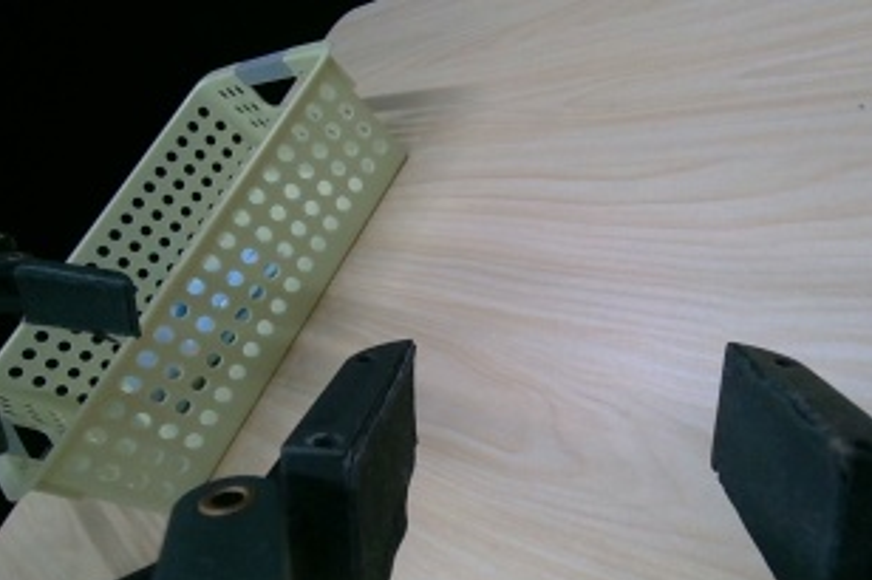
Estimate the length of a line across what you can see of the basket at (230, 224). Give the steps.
True span: about 27.1 cm
Edges: (48, 490), (349, 83)
Span in the image = sqrt((349 - 48)^2 + (490 - 83)^2) = 506 px
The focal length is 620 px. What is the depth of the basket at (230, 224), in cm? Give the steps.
Distance = focal length * true span / span in the image = 620 * 27.1 / 506 = 33.2 cm
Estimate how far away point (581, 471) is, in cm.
22.3
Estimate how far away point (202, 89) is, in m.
0.483
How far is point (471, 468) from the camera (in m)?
0.253
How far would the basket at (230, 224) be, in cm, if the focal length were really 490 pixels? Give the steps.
Distance = focal length * true span / span in the image = 490 * 27.1 / 506 = 26.2 cm
